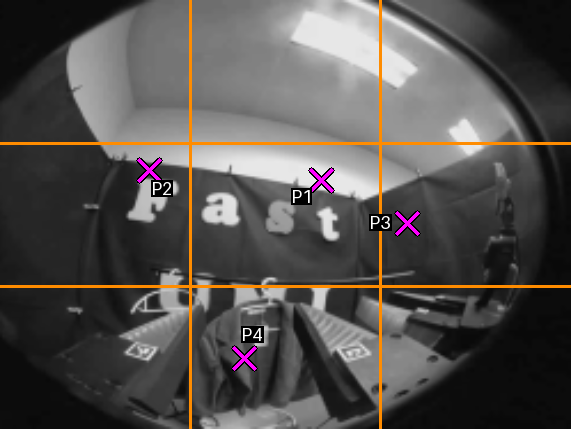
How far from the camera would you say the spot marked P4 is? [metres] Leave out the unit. 0.36
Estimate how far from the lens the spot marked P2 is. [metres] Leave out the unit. 1.04
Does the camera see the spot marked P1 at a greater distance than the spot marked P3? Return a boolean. True
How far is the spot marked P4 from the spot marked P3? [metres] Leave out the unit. 1.16
